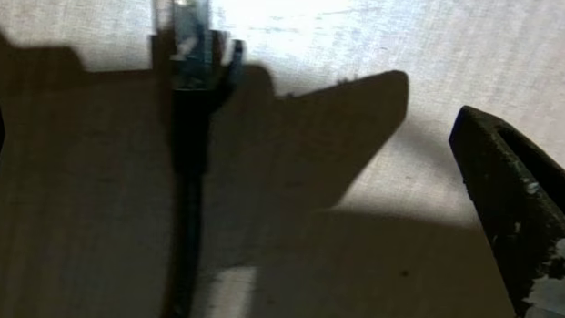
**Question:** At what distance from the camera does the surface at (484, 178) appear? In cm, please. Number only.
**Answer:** 12.8

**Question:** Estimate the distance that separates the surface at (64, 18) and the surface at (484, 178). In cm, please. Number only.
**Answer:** 10.1

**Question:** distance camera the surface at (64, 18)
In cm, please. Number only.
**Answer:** 13.8

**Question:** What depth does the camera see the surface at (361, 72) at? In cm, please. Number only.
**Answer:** 16.1

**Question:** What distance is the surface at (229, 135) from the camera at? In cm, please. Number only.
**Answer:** 16.1

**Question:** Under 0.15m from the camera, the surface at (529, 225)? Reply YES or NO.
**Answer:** YES

